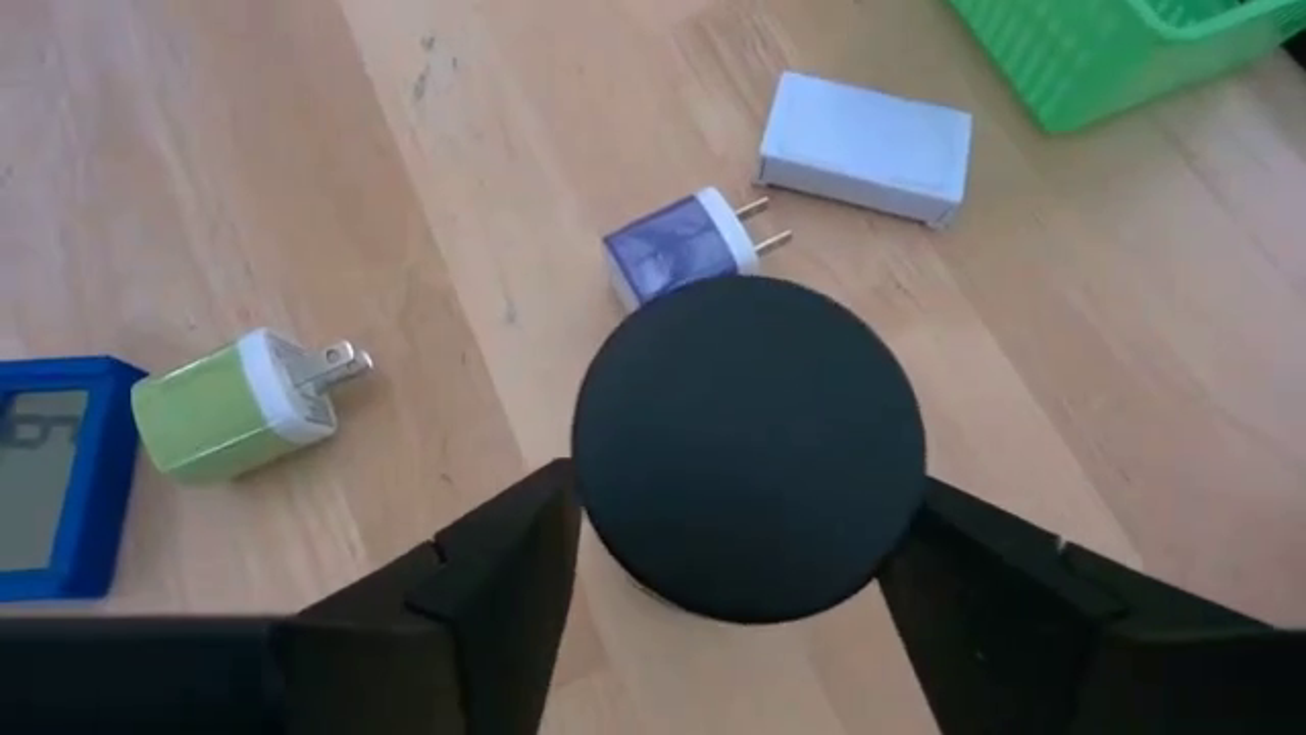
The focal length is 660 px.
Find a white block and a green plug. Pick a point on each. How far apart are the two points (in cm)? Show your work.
White block: pixel (864, 145), depth ≈ 20.0 cm
Green plug: pixel (227, 401), depth ≈ 15.9 cm
Gap across the image ≈ 18.3 cm
Depth gap = 20.0 − 15.9 = 4.1 cm
Distance = √(gap across the image² + depth gap²) = √(18.3² + 4.1²) = 18.8 cm
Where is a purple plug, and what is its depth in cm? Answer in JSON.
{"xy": [678, 250], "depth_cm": 17.4}
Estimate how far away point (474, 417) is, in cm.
18.8
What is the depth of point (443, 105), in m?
0.22
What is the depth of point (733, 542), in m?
0.08
